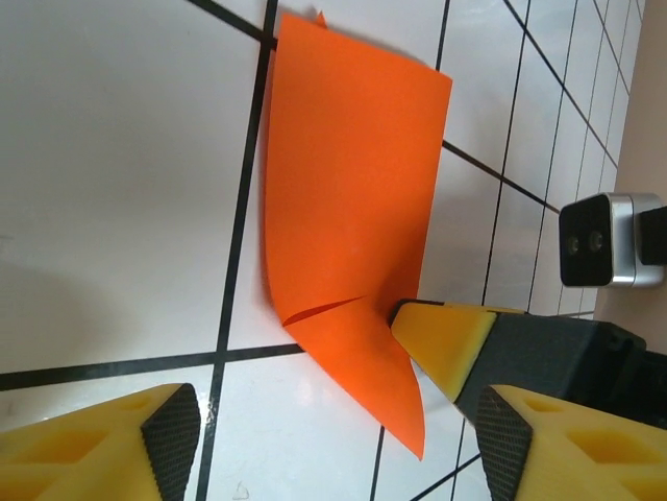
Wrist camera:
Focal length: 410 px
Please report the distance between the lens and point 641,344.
It's roughly 5.8 in from the lens.

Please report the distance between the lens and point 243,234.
It's roughly 5.1 in from the lens.

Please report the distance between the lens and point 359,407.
It's roughly 7.4 in from the lens.

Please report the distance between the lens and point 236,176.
It's roughly 4.9 in from the lens.

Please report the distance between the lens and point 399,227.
It's roughly 7.3 in from the lens.

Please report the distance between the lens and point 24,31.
It's roughly 3.3 in from the lens.

